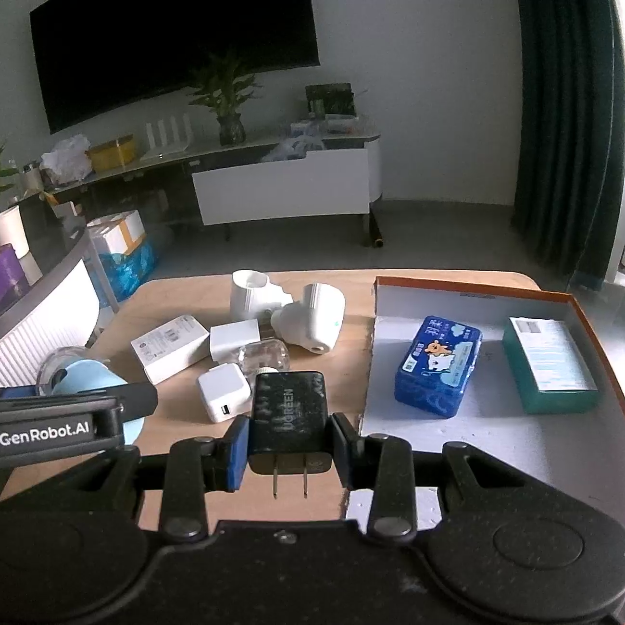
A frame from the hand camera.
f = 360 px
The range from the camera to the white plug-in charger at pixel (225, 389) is 29 cm.
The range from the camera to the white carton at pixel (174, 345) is 34 cm.
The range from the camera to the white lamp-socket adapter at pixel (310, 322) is 32 cm.
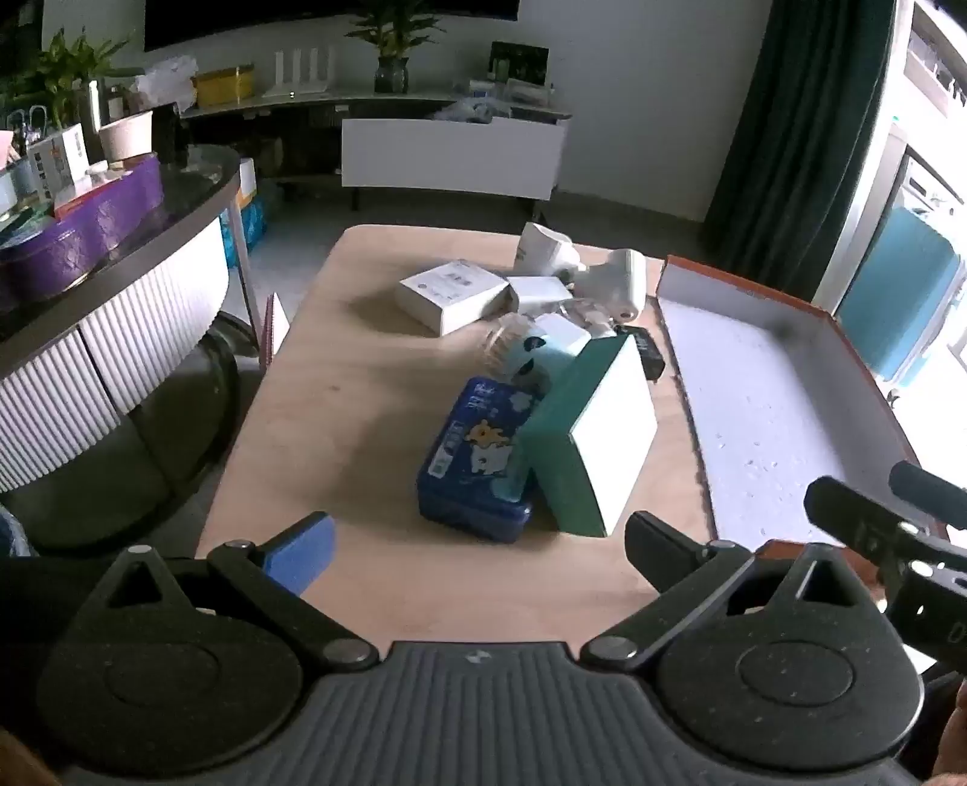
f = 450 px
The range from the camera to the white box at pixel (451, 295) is 34 cm.
